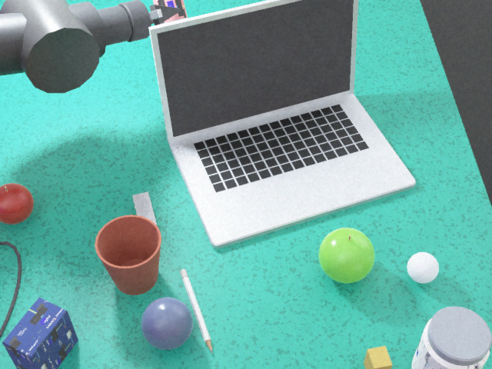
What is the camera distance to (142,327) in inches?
34.73

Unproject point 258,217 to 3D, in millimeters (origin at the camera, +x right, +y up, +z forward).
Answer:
(19, -50, 1037)

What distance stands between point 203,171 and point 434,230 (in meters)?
0.365

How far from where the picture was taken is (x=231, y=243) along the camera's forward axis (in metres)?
1.015

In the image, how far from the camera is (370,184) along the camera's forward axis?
1.080 m

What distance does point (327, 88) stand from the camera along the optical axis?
3.898 feet

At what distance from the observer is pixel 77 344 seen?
0.916 m

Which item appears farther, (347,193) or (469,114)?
(469,114)

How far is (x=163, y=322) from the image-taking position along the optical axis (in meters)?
0.866

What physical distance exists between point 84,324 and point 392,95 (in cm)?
65.7

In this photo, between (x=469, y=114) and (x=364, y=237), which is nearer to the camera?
(x=364, y=237)

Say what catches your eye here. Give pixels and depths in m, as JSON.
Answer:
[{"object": "pencil", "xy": [196, 309], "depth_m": 0.940}, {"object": "jar", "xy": [453, 341], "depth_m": 0.801}]

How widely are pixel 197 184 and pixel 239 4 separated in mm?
496

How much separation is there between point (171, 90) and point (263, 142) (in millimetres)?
174

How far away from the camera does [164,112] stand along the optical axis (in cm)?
110.1

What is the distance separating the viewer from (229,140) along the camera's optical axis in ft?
3.744

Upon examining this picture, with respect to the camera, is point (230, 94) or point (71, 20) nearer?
point (71, 20)

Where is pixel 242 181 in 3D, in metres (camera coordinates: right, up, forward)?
(-0.005, 0.004, 1.082)
